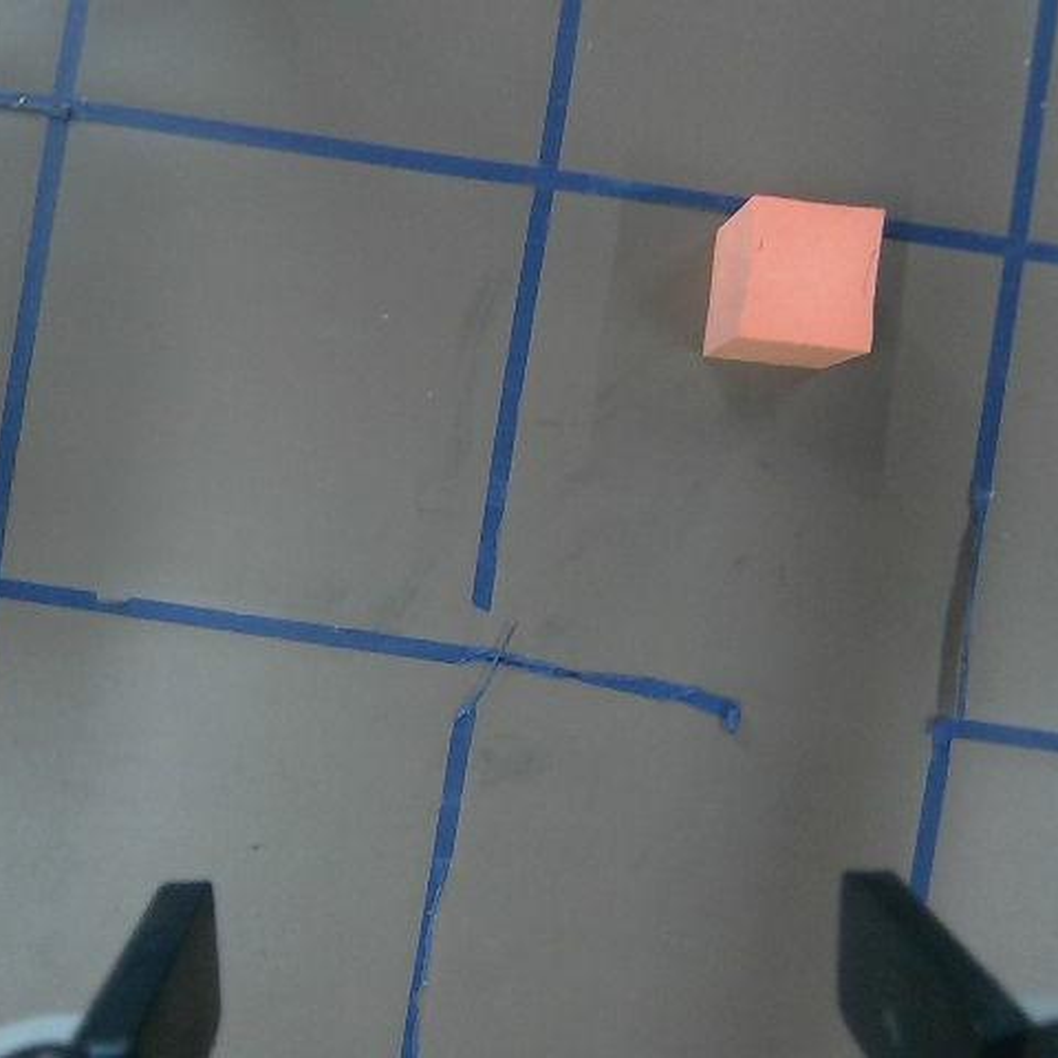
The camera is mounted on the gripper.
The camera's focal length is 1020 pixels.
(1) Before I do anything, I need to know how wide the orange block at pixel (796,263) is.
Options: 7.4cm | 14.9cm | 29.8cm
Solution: 7.4cm
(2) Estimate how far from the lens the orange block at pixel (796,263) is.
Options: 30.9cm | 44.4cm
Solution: 44.4cm
